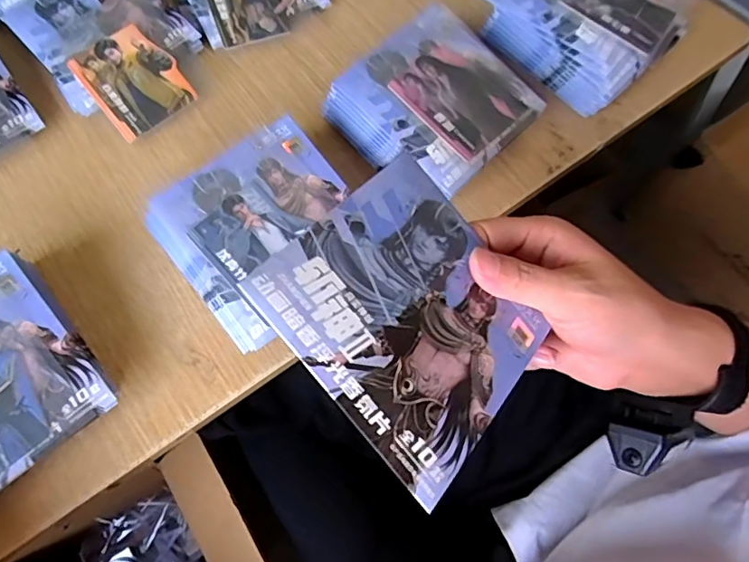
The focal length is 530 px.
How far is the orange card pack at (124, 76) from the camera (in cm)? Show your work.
Opposite edges: (100, 38), (159, 125)
Physical size ≈ 9.6 cm
Size in the image = √((159 − 100)² + (125 − 38)²) = 105 px
Distance = focal length × physical size / size in the image = 530 × 9.6 / 105 = 48.5 cm
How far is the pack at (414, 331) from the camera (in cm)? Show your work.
Opposite edges: (311, 224), (485, 432)
Physical size ≈ 13.4 cm
Size in the image = √((485 − 311)² + (432 − 224)²) = 271 px
Distance = focal length × physical size / size in the image = 530 × 13.4 / 271 = 26.2 cm
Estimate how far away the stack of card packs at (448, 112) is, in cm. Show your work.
Opposite edges: (368, 161), (488, 47)
Physical size ≈ 14.4 cm
Size in the image = √((488 − 368)² + (161 − 47)²) = 166 px
Distance = focal length × physical size / size in the image = 530 × 14.4 / 166 = 46.0 cm
